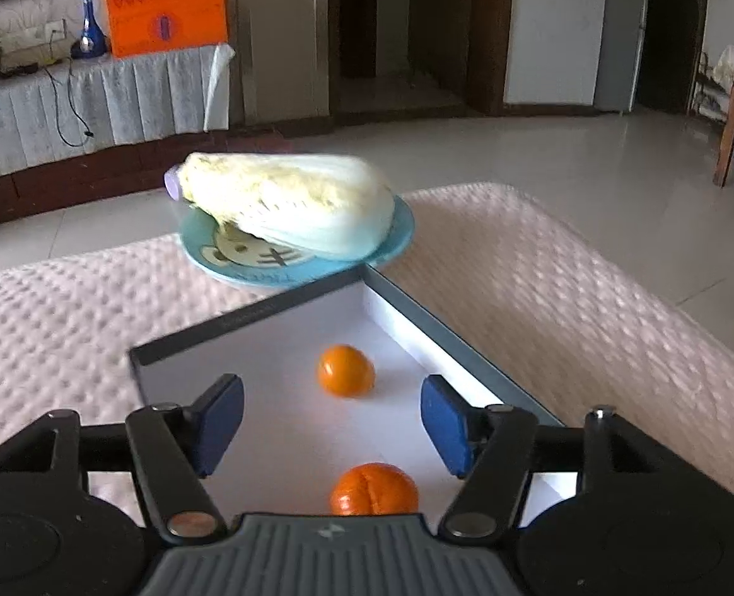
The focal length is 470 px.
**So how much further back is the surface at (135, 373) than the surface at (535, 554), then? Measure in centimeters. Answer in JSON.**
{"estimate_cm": 19.2}

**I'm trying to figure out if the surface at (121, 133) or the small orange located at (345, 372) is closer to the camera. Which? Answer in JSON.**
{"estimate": "small orange located at (345, 372)"}

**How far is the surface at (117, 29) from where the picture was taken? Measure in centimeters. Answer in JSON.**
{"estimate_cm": 119.6}

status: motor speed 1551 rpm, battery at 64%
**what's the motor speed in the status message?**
the motor speed is 1551 rpm.

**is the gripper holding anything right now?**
no, it doesn't seem to be holding anything

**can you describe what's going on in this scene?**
a gripper is over a shallow box with a white inside and dark rim, which has two round orange items in it. behind the box, a pale cabbage rests on a blue plate with a cartoon face, all on a pinkish quilted surface. further back there's a tiled floor, some doorways and a cloth-covered ledge with an orange sign on it.

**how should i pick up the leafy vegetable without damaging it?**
grip gently around the thick middle

